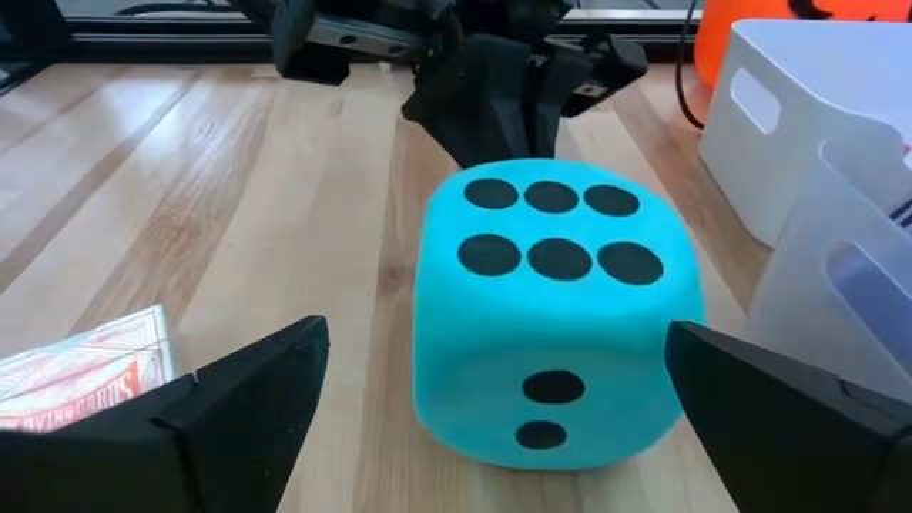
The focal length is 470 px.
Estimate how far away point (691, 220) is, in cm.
27.1
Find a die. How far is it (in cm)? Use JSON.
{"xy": [555, 314], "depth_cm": 11.3}
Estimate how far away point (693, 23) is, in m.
0.458
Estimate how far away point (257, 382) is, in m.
0.076
